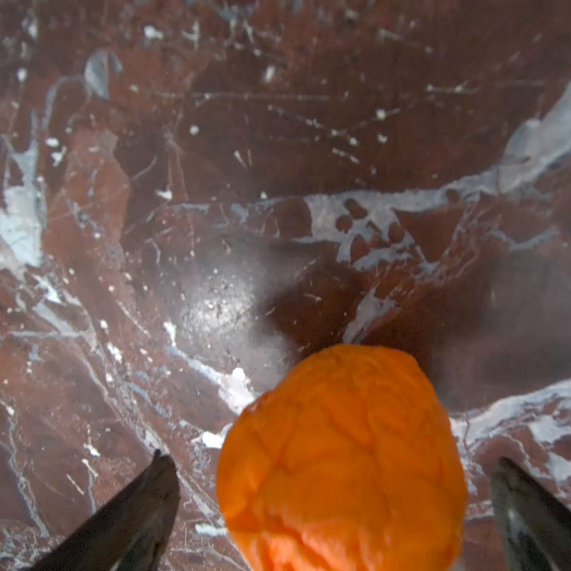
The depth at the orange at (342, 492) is 3 in.
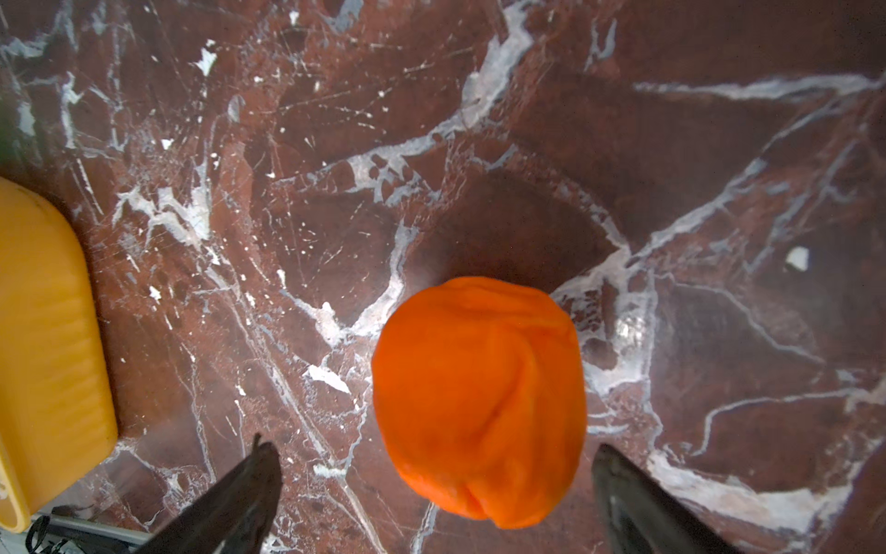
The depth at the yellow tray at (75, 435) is 9 in.
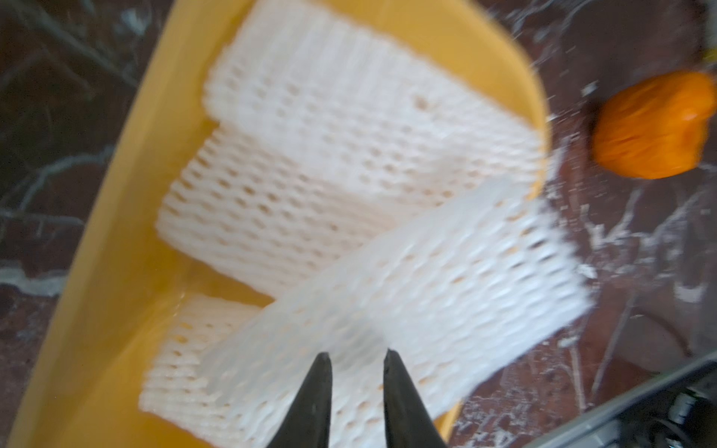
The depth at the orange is 7 in.
